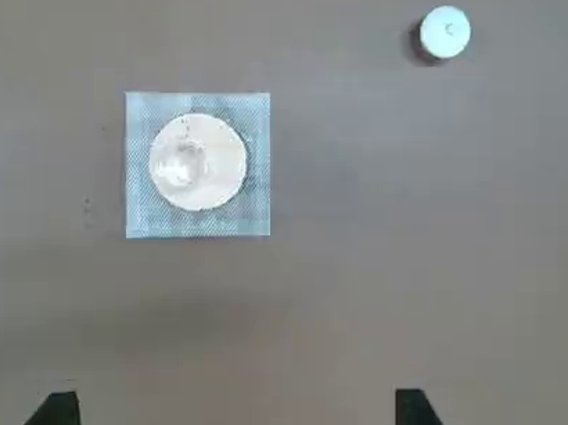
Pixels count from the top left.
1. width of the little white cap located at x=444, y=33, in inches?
2.0in.
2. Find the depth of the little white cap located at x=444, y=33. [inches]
21.7in.
